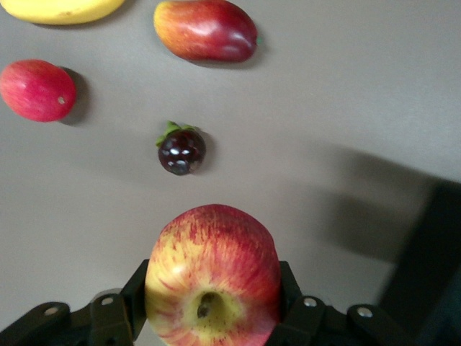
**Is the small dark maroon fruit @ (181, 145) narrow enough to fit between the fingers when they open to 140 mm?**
Yes.

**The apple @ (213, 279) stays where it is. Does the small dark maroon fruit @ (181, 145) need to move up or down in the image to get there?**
Down.

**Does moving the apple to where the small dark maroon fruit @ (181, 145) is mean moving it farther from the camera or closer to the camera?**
Farther.

